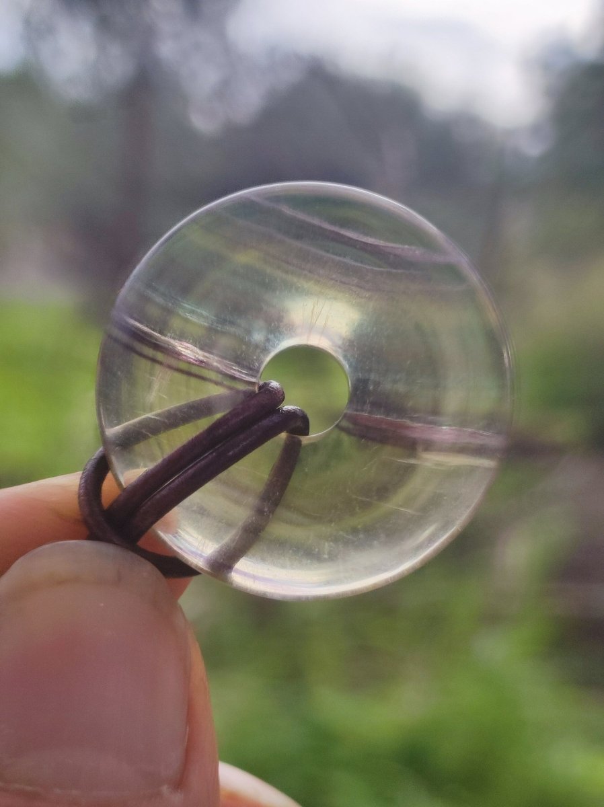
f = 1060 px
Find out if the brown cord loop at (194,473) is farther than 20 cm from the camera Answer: No
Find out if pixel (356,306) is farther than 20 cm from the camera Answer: No
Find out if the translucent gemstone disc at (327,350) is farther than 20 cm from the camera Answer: No
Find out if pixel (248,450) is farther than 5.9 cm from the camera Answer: Yes
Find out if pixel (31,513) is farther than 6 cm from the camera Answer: Yes
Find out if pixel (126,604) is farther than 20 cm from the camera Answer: No
